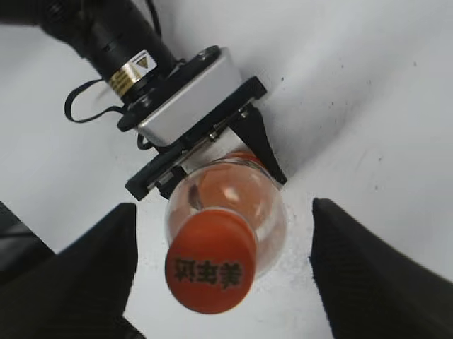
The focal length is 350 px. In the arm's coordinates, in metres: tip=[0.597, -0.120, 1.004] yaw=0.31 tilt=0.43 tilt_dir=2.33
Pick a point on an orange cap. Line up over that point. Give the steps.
Orange cap: pixel (210, 263)
Going straight down, the gripper lands at: (224, 229)
Error right in the picture ≈ -0.001 m
Error up in the picture ≈ -0.006 m
Picture right, in the arm's axes = (cos(yaw), sin(yaw)) = (cos(0.31), sin(0.31)) = (0.952, 0.305)
Picture up, in the arm's axes = (-sin(yaw), cos(yaw)) = (-0.305, 0.952)
Move = error right · picture right + error up · picture up = -0.001 · (0.952, 0.305) + (-0.006) · (-0.305, 0.952) = (0.001, -0.006) m
New position = tip + move = (0.597, -0.120) + (0.001, -0.006) = (0.598, -0.126) m
Distance to move = √(0.001² + (-0.006)²) = 0.006 m
Lined up to begin with (within 0.02 m)? 0.006 < 0.02, so yes
